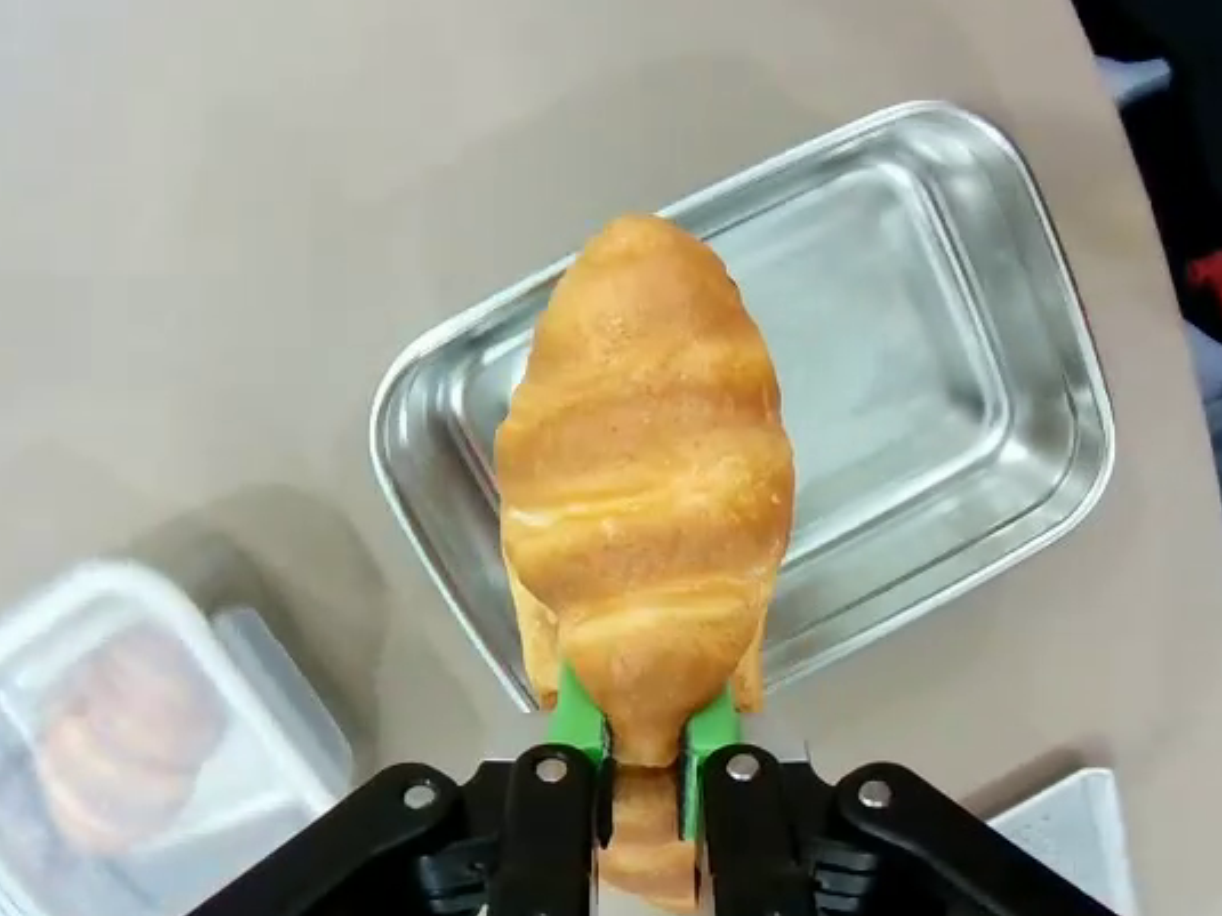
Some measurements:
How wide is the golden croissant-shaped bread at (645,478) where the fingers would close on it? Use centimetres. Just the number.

4.1

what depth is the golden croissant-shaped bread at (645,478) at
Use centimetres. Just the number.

11.7

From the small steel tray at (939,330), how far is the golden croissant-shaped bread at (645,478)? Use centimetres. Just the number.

16.5

